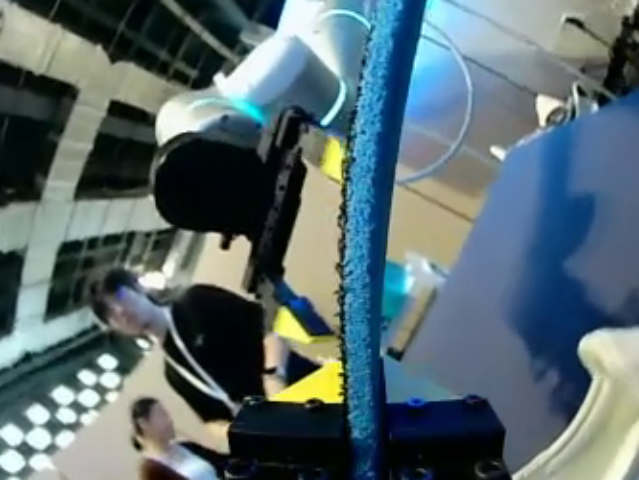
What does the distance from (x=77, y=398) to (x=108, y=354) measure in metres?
0.91

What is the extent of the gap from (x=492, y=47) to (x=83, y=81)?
13.769ft

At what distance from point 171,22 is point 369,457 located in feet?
18.52

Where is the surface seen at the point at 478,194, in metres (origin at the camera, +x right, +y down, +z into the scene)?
(0.888, -0.245, 2.142)

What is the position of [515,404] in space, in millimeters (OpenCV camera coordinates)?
(215, 192, 397)

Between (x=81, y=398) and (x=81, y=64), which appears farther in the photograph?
(x=81, y=398)

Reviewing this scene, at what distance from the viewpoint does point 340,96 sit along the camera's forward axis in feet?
1.48

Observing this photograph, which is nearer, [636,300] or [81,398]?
[636,300]

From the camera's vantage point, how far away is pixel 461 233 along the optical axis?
7.369ft

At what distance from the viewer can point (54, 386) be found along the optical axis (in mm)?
4328

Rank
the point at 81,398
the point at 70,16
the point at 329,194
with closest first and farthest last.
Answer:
1. the point at 329,194
2. the point at 70,16
3. the point at 81,398

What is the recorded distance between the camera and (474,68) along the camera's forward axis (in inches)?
75.50

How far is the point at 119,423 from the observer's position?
208.0cm

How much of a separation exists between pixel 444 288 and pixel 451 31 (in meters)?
1.60

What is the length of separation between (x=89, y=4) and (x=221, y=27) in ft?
8.07

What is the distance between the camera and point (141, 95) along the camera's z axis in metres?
4.82

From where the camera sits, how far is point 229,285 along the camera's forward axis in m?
2.65

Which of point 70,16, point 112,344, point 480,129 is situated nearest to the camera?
point 480,129

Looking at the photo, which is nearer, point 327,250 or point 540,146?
point 540,146

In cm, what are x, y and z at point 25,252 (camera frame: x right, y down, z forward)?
(-368.8, 24.8, 411.3)

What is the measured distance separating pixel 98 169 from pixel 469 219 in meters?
4.62

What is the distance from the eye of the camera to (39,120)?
3514 mm

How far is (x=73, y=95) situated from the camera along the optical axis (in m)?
3.81
